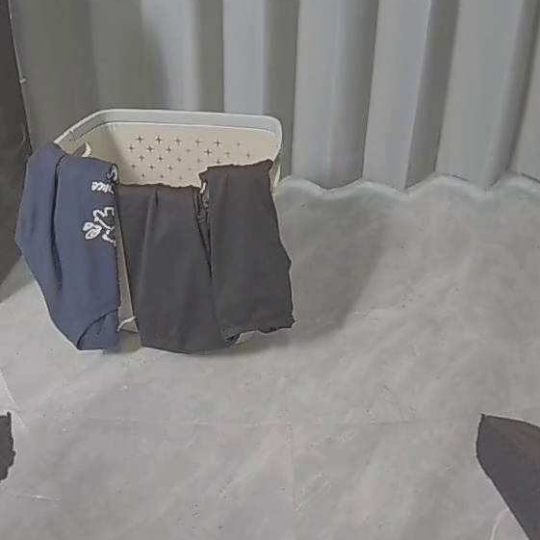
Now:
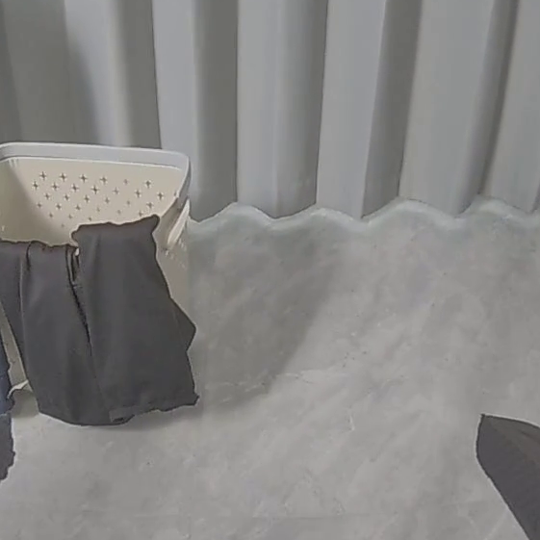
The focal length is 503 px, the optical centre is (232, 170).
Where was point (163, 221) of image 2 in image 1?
[273, 167]
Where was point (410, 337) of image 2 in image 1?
[457, 284]
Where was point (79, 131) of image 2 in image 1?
[149, 108]
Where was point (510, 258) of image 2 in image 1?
[536, 224]
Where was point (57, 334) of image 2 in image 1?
[177, 265]
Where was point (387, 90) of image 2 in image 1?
[429, 74]
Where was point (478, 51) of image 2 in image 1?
[508, 40]
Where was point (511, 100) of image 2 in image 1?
[535, 85]
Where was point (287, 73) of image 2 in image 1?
[343, 57]
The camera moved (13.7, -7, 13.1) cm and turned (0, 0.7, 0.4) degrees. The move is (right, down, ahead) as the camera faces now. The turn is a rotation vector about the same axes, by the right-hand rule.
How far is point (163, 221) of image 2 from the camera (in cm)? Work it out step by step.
Same point in image 1: (273, 167)
Lens distortion: small
Corrected for the turn = (273, 167) rotated by (0, -0.7, -0.4) degrees = (267, 167)
Parallax in x = 267 - 163 = 104 px
Pixels from centre = 267 - 232 = 35 px
Depth = (focal length · move right - pixels from centre · move ahead) / parallax = (503 · 13.7 - 35 · 13.1) / 104 = (6891.1 - 458.5) / 104 = 6432.6 / 104 = 61.9 cm
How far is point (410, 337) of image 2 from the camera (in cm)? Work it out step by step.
Same point in image 1: (457, 284)
Lens distortion: too large to triangulate
Depth by eye ≈ 87.9 cm
